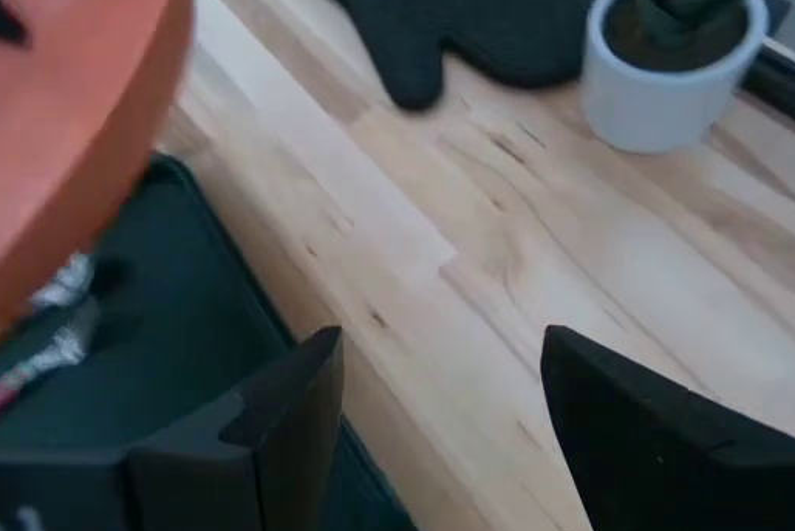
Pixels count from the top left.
Q: Along the gripper's pointing direction, would the pot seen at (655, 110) lie beyond a 40 centimeters advance? Write 1 for yes and 0 for no.
A: 0
Q: As viewed from the wrist camera, by how much is the pot above or below the gripper's line?
A: Up: 3.5 centimeters.
Q: Operator question: is the pot to the gripper's left in this view? Write 1 for yes and 0 for no.
A: 0
